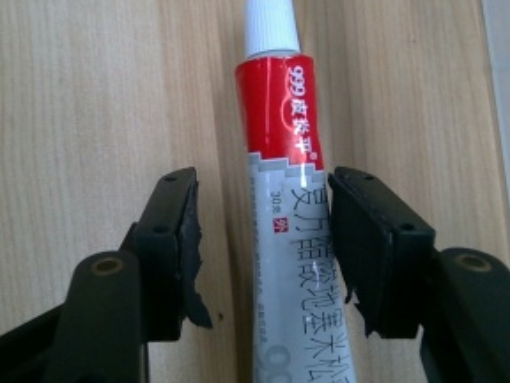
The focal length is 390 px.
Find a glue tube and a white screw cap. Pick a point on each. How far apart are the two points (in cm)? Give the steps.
Glue tube: pixel (303, 351), depth ≈ 9.6 cm
White screw cap: pixel (271, 36), depth ≈ 9.9 cm
Difference across the image ≈ 8.0 cm
Depth difference = 9.9 - 9.6 = 0.3 cm
Distance = √(difference across the image² + depth difference²) = √(8.0² + 0.3²) = 8.0 cm
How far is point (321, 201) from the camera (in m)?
0.085
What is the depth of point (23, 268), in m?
0.113
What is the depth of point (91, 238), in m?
0.114
